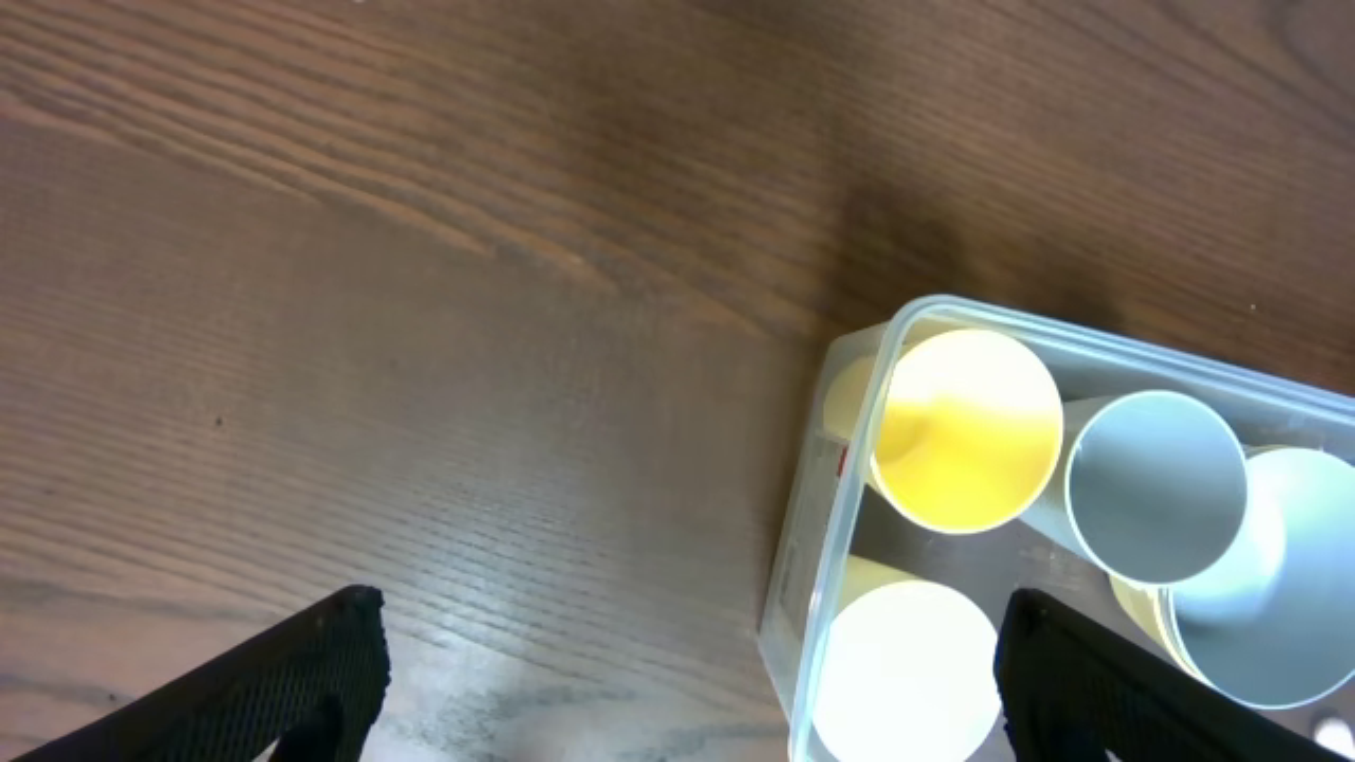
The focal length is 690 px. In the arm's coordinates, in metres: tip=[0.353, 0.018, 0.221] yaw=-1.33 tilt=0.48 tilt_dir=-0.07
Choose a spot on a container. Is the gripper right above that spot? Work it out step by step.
Container: pixel (1277, 411)
Spot straight below the gripper: (604, 451)
Error right in the image ≈ 0.263 m
Error up in the image ≈ 0.024 m
Image right, in the arm's axes = (cos(yaw), sin(yaw)) = (cos(-1.33), sin(-1.33)) = (0.238, -0.971)
Image up, in the arm's axes = (-sin(yaw), cos(yaw)) = (0.971, 0.238)
Move = error right * image right + error up * image up = 0.263 * (0.238, -0.971) + 0.024 * (0.971, 0.238) = (0.086, -0.250) m
New position = tip + move = (0.353, 0.018) + (0.086, -0.250) = (0.439, -0.232) m
Distance to move = sqrt(0.086^2 + (-0.250)^2) = 0.264 m
Lined up (within 0.02 m)? 0.264 >= 0.02, so no
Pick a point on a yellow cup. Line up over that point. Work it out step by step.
Yellow cup: pixel (970, 424)
Spot straight below the gripper: (604, 451)
Error right in the image ≈ 0.158 m
Error up in the image ≈ 0.016 m
Image right, in the arm's axes = (cos(yaw), sin(yaw)) = (cos(-1.33), sin(-1.33)) = (0.238, -0.971)
Image up, in the arm's axes = (-sin(yaw), cos(yaw)) = (0.971, 0.238)
Move = error right * image right + error up * image up = 0.158 * (0.238, -0.971) + 0.016 * (0.971, 0.238) = (0.053, -0.150) m
New position = tip + move = (0.353, 0.018) + (0.053, -0.150) = (0.406, -0.132) m
Distance to move = sqrt(0.053^2 + (-0.150)^2) = 0.159 m
Lined up already (within 0.02 m)? 0.159 >= 0.02, so no
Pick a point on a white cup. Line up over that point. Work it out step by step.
White cup: pixel (905, 708)
Spot straight below the gripper: (604, 451)
Error right in the image ≈ 0.108 m
Error up in the image ≈ -0.086 m
Image right, in the arm's axes = (cos(yaw), sin(yaw)) = (cos(-1.33), sin(-1.33)) = (0.238, -0.971)
Image up, in the arm's axes = (-sin(yaw), cos(yaw)) = (0.971, 0.238)
Move = error right * image right + error up * image up = 0.108 * (0.238, -0.971) + (-0.086) * (0.971, 0.238) = (-0.058, -0.125) m
New position = tip + move = (0.353, 0.018) + (-0.058, -0.125) = (0.295, -0.107) m
Distance to move = sqrt((-0.058)^2 + (-0.125)^2) = 0.138 m
Lined up already (within 0.02 m)? 0.138 >= 0.02, so no
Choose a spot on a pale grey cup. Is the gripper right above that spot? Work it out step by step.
Pale grey cup: pixel (1140, 506)
Spot straight below the gripper: (604, 451)
Error right in the image ≈ 0.229 m
Error up in the image ≈ -0.019 m
Image right, in the arm's axes = (cos(yaw), sin(yaw)) = (cos(-1.33), sin(-1.33)) = (0.238, -0.971)
Image up, in the arm's axes = (-sin(yaw), cos(yaw)) = (0.971, 0.238)
Move = error right * image right + error up * image up = 0.229 * (0.238, -0.971) + (-0.019) * (0.971, 0.238) = (0.036, -0.227) m
New position = tip + move = (0.353, 0.018) + (0.036, -0.227) = (0.389, -0.209) m
Distance to move = sqrt(0.036^2 + (-0.227)^2) = 0.230 m
Lined up (within 0.02 m)? 0.230 >= 0.02, so no
